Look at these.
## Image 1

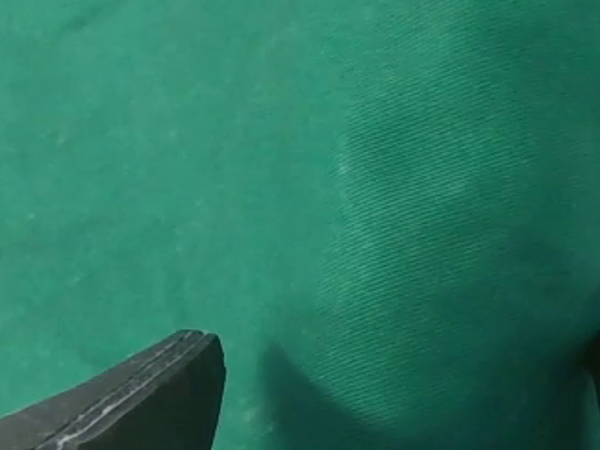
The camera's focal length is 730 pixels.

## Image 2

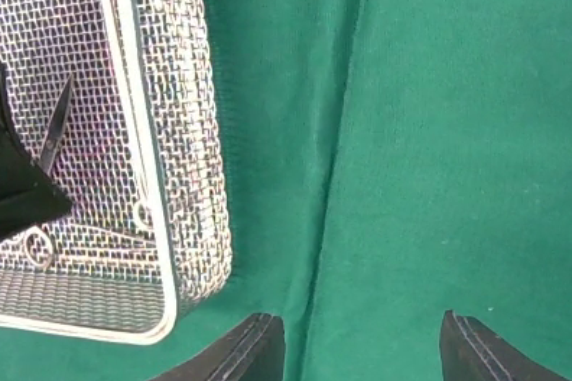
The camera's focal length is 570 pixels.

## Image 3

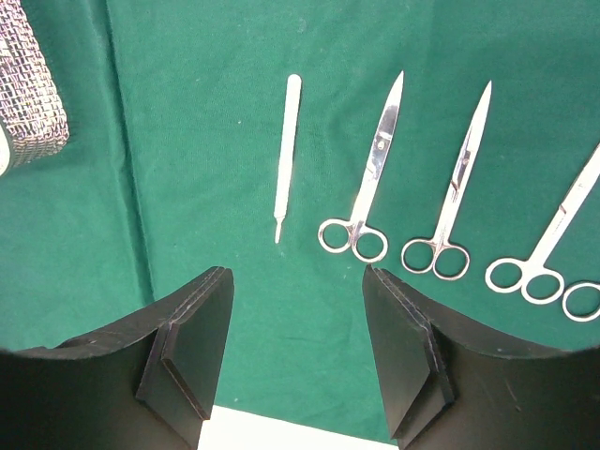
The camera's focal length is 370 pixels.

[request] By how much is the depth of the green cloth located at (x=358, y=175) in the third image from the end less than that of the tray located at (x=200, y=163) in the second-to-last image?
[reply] 15.5 centimetres
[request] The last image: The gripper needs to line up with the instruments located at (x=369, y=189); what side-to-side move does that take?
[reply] right 5.3 centimetres
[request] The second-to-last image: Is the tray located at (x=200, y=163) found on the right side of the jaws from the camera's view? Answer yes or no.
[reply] no
